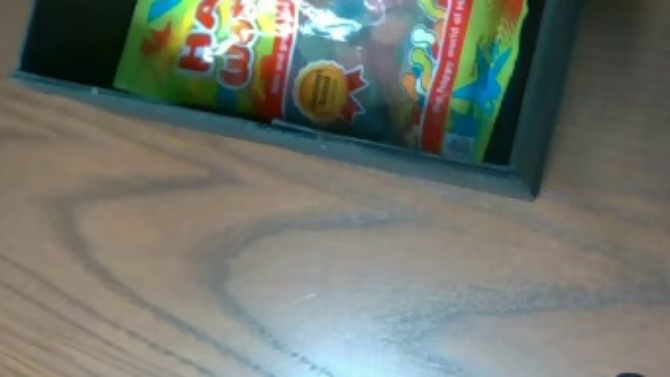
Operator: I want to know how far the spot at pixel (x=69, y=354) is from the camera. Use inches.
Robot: 12.6 in
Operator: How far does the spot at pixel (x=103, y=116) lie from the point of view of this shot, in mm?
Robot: 326 mm
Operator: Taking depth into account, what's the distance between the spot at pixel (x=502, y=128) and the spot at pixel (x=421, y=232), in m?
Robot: 0.057 m
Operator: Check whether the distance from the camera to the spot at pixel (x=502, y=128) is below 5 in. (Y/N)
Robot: N
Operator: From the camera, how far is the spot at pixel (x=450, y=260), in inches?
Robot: 10.4 in
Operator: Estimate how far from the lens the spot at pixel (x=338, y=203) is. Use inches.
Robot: 11.0 in
